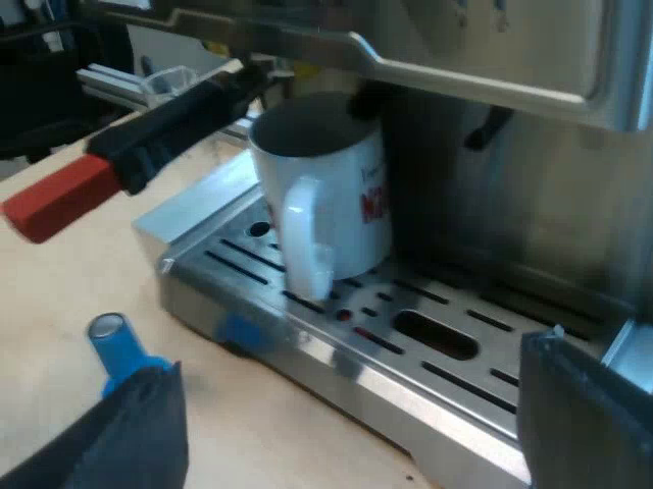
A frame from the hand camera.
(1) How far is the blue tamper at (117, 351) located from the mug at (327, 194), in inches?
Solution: Close to 6.4 inches.
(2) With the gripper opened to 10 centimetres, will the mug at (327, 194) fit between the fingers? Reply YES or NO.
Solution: YES.
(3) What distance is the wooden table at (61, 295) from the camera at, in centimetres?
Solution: About 52.8 centimetres.
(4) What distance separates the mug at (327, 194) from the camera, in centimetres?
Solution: 36.0 centimetres or so.
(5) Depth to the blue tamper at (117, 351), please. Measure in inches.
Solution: About 15.2 inches.
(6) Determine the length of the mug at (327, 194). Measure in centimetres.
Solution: I'd guess 12.0 centimetres.
